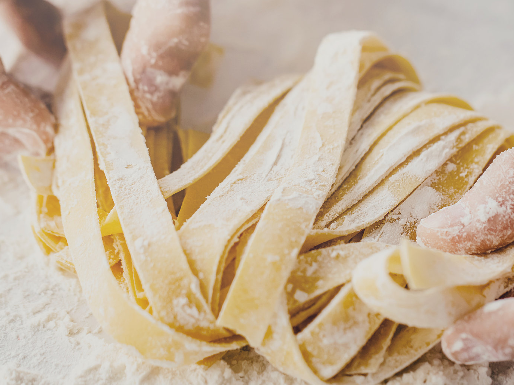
- depth to the yellow pasta strip seen at [134, 178] (cm): 19
